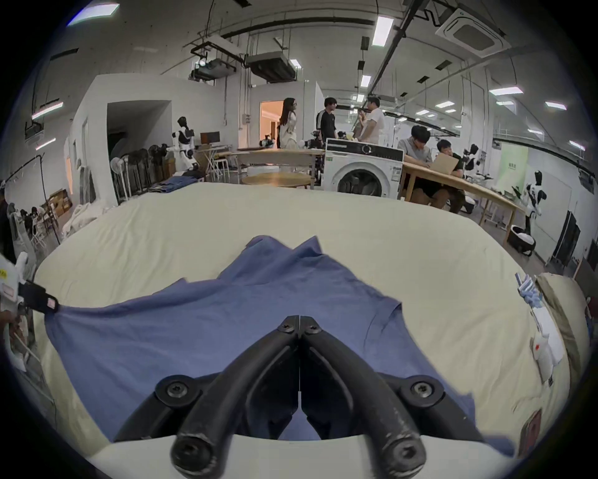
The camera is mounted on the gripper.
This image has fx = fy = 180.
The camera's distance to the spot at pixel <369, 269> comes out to 334 mm.
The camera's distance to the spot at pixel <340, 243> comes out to 417 mm.
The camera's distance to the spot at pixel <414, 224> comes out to 555 mm.
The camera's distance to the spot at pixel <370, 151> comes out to 1096 mm.
